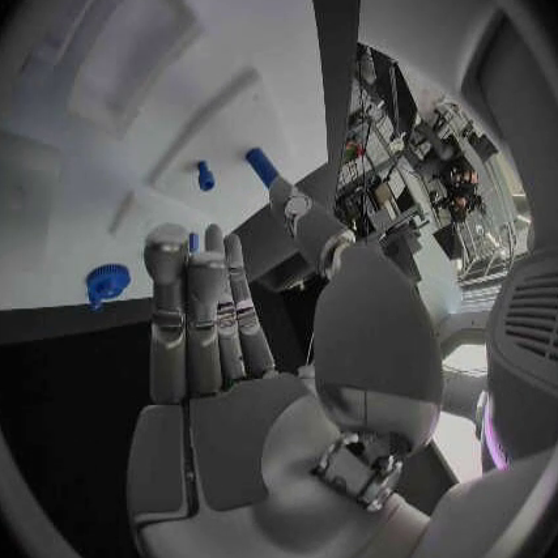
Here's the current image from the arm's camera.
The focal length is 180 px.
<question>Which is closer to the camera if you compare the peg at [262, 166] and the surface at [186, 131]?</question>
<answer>the surface at [186, 131]</answer>
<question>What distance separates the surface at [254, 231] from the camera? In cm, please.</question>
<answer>~32.6 cm</answer>
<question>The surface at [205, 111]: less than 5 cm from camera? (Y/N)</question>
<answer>N</answer>
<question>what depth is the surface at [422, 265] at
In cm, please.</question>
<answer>~233.5 cm</answer>
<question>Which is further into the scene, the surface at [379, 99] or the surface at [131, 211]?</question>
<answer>the surface at [379, 99]</answer>
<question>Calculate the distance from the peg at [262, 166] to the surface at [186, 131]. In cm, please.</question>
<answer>~6.7 cm</answer>
